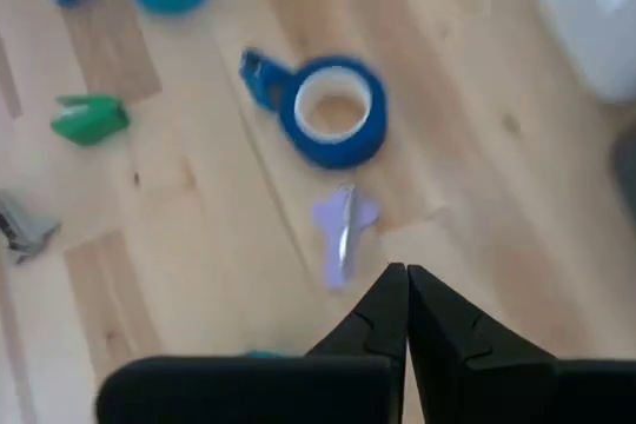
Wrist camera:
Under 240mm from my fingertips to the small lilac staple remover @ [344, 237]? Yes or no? Yes
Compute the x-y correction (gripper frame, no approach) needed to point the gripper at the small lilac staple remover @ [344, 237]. Left 26mm, down 35mm
